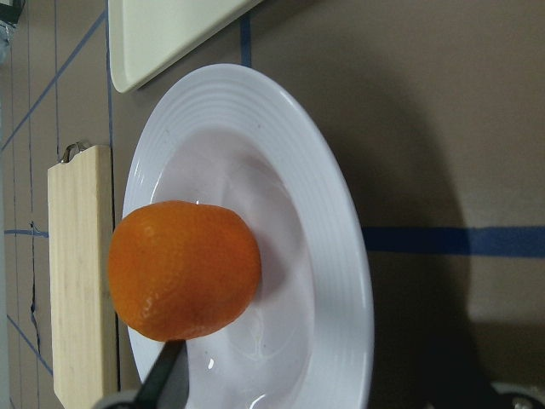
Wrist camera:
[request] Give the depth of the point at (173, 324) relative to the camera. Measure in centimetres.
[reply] The depth is 17.7 cm.
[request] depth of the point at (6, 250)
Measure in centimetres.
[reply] The point at (6, 250) sits about 106.3 cm away.
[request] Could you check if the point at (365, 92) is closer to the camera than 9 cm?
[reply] No.
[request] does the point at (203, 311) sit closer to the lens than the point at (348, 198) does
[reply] No.
